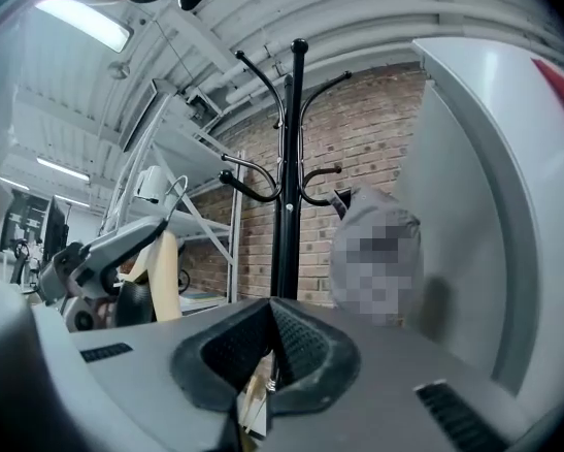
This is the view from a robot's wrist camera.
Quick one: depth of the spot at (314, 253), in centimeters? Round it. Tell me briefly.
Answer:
Measured from the camera, the spot at (314, 253) is 78 centimeters away.
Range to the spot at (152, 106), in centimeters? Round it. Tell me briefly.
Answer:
In this image, the depth of the spot at (152, 106) is roughly 102 centimeters.
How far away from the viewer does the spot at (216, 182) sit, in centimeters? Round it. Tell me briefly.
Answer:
The camera sees the spot at (216, 182) at a depth of 117 centimeters.
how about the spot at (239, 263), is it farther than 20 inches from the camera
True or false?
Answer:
True
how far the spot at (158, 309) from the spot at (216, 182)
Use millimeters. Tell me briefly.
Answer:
The 3D distance between the spot at (158, 309) and the spot at (216, 182) comes to 1233 millimeters.
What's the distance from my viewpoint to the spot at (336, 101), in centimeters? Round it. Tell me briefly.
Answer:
In this image, the depth of the spot at (336, 101) is roughly 88 centimeters.
